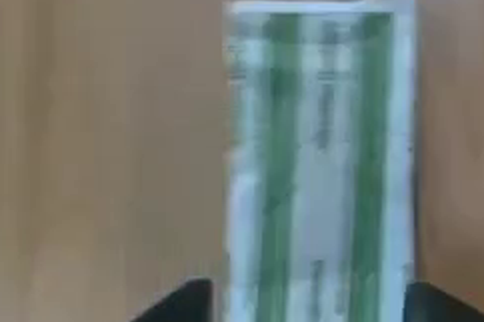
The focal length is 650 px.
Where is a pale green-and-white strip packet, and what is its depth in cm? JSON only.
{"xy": [319, 205], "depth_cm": 14.1}
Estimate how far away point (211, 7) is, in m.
0.144
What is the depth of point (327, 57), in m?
0.140
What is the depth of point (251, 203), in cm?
14.3
